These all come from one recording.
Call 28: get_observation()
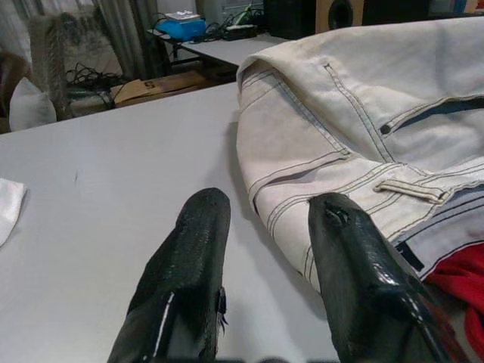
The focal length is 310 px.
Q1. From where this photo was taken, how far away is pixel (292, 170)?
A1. Roughly 279 mm

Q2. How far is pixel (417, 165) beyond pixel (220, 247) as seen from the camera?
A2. Roughly 182 mm

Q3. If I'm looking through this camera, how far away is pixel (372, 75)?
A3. Roughly 303 mm

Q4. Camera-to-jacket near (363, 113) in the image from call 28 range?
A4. Roughly 279 mm

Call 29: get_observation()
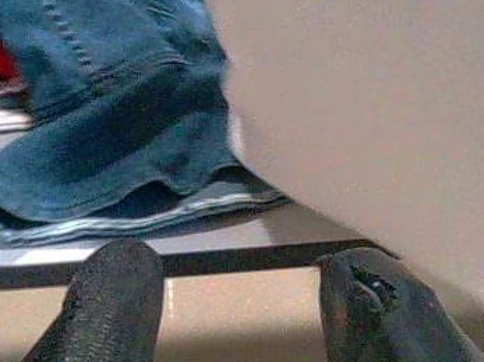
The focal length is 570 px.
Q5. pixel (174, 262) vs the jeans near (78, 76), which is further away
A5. The jeans near (78, 76)

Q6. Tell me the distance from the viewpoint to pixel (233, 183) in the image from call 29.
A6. Roughly 295 mm

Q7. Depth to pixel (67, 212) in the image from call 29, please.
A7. Roughly 258 mm

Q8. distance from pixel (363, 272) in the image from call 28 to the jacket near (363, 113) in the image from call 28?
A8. Roughly 248 mm

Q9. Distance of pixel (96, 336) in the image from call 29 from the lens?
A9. Roughly 64 mm

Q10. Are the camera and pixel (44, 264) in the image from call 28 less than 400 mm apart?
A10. Yes

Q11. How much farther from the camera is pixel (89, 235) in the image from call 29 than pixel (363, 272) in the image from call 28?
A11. 194 mm

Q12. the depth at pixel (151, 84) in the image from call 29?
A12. Roughly 339 mm

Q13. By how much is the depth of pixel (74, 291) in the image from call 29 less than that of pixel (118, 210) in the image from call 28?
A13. 257 mm

